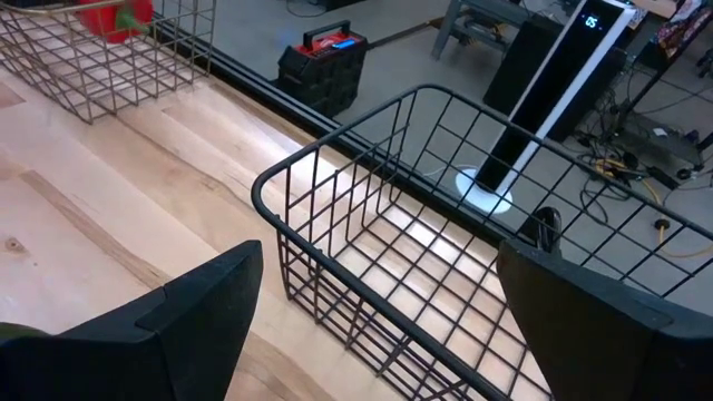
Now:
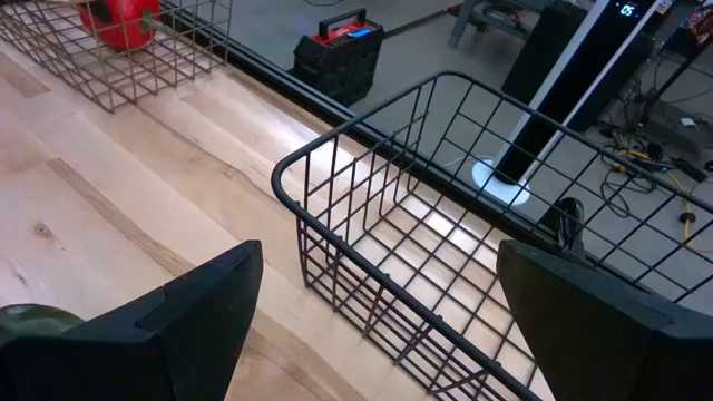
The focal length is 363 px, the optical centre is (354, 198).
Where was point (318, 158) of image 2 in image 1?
[299, 170]
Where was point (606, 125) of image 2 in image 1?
[584, 135]
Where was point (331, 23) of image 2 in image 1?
[315, 35]
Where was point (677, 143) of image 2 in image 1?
[651, 152]
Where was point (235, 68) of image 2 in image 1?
[218, 79]
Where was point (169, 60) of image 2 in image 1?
[150, 71]
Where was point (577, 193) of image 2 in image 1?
[554, 202]
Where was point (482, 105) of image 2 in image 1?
[462, 117]
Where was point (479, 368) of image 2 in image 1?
[458, 379]
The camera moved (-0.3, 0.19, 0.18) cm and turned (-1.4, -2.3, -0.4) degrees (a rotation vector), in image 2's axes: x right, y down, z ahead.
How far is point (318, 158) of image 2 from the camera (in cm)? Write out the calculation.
Match in image 1: (299, 170)
Lens distortion: small
Without the rotation = (299, 170) rotated by (1.4, 2.3, 0.4) degrees = (314, 161)
Shift in x = 314 - 318 = -4 px, too small to triangulate
Depth by eye ≈ 38.6 cm
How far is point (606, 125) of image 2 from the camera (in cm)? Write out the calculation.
Match in image 1: (584, 135)
Lens distortion: small
Without the rotation = (584, 135) rotated by (1.4, 2.3, 0.4) degrees = (607, 126)
Shift in x = 607 - 606 = 1 px, too small to triangulate
Depth by eye ≈ 242.7 cm
